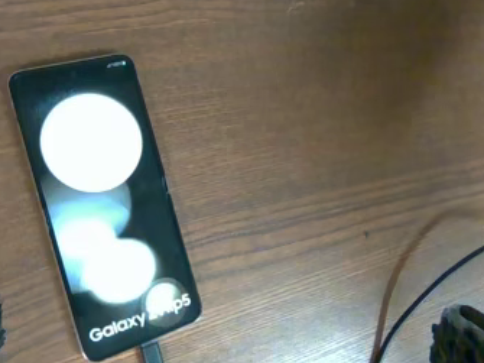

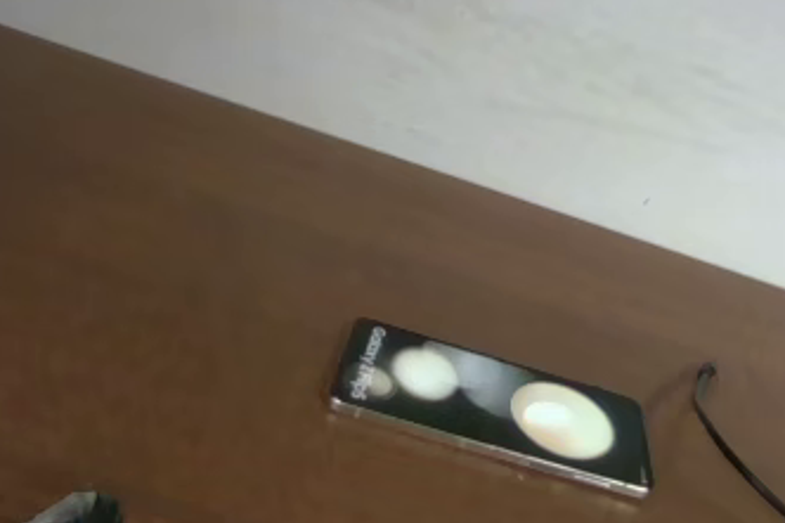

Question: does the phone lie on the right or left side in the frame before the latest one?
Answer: Left

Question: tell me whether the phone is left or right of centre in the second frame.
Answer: Right

